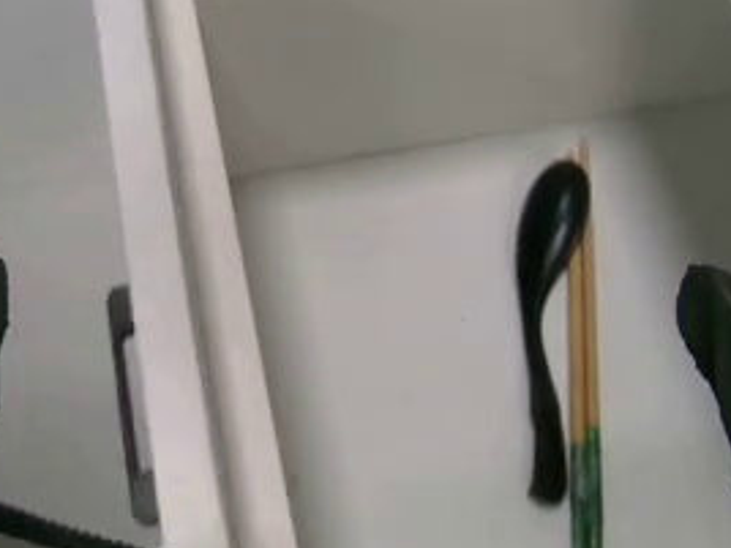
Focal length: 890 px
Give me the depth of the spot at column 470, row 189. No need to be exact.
46 cm
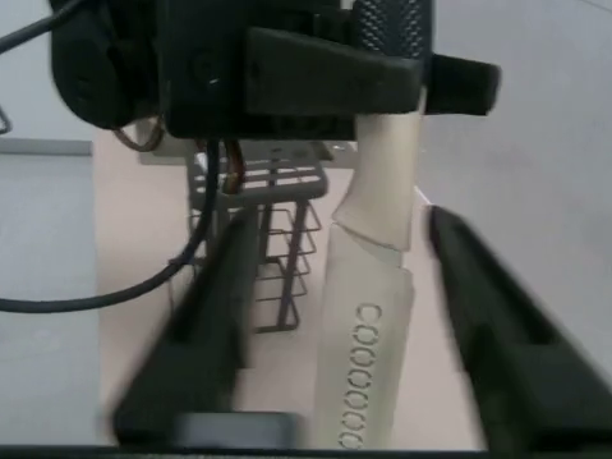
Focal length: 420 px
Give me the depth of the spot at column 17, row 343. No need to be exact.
126 cm
